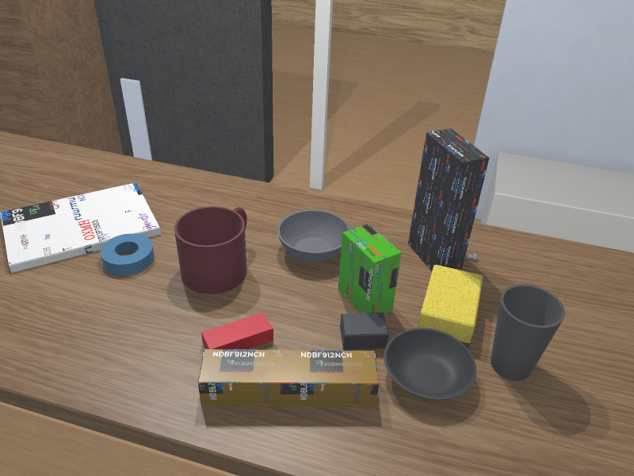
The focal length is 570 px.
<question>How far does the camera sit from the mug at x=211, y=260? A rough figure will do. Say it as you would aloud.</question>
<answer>Twenty-eight inches.</answer>
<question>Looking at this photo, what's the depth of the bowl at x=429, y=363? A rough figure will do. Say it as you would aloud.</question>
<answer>Twenty-six inches.</answer>
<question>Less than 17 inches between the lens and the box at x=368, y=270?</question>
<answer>No.</answer>
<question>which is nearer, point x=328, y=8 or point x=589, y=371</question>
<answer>Point x=589, y=371.</answer>
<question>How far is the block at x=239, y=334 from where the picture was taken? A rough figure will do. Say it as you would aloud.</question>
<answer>Twenty-six inches.</answer>
